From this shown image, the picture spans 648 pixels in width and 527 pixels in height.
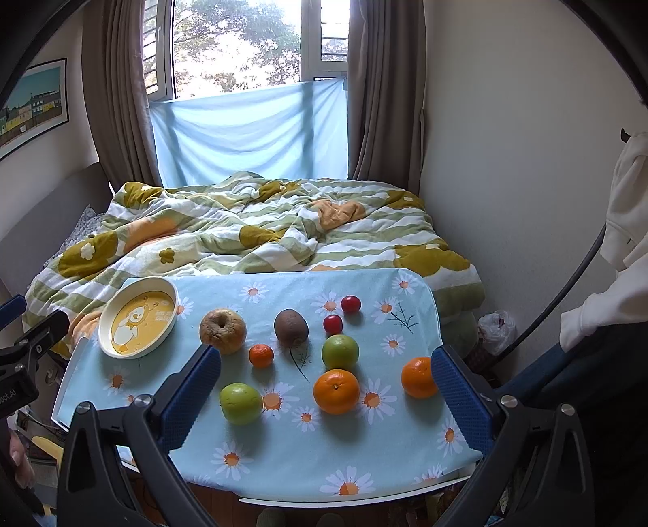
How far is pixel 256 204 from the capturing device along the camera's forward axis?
1.151 metres

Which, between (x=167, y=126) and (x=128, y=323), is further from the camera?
(x=167, y=126)

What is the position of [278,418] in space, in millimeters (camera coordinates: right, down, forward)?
(-60, 185, 284)

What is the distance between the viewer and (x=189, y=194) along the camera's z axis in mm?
1144

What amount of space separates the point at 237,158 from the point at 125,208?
31.46 inches

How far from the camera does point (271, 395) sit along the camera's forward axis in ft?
1.014

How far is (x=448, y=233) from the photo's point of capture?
109.0 centimetres

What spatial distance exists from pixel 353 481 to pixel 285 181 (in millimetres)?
1414

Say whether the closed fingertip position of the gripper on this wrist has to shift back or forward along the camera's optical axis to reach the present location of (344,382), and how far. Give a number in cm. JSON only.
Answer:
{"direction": "forward", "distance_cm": 15.3}

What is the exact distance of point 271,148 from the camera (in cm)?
142.4

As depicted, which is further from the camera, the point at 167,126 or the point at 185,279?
the point at 167,126

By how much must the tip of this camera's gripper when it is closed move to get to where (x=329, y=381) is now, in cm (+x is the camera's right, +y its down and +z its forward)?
(0.5, 9.0, 15.5)

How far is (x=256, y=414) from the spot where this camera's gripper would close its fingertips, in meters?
0.207

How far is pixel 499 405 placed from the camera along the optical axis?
61 mm

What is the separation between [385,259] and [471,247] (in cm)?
47.0

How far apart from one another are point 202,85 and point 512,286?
6.319ft

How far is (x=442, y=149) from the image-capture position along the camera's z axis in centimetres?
102.3

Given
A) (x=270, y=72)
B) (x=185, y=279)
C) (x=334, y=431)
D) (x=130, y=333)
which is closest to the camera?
(x=334, y=431)

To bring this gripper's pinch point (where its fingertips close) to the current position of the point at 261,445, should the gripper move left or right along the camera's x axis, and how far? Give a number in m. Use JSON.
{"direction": "left", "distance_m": 0.080}

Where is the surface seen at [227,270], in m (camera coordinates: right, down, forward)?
(-0.312, -0.021, 0.759)

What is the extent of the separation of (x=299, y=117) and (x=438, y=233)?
1077 millimetres

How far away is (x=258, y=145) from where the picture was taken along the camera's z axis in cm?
140.1

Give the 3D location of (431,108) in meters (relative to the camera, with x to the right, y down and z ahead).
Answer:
(0.575, -0.904, 1.015)

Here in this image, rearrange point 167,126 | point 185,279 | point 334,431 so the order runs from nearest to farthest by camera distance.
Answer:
point 334,431 < point 185,279 < point 167,126

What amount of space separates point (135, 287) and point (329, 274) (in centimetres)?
42.2

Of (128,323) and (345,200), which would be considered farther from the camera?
(345,200)

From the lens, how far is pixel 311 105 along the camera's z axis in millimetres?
1264
